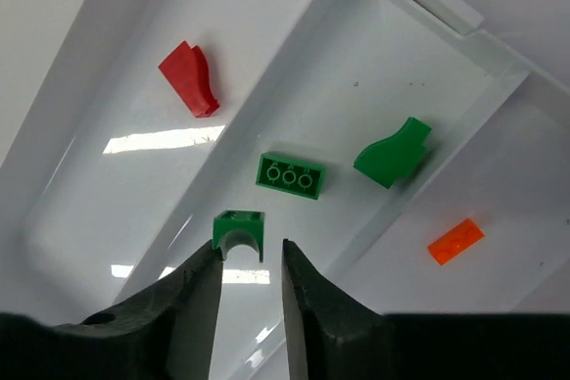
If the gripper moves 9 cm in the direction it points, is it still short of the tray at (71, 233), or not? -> no
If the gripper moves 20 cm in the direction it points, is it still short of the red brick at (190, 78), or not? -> no
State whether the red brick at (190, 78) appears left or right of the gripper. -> I'm going with left.
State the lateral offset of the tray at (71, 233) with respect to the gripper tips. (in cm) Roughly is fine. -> That's 12 cm left.
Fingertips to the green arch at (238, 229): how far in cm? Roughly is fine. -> 1 cm.
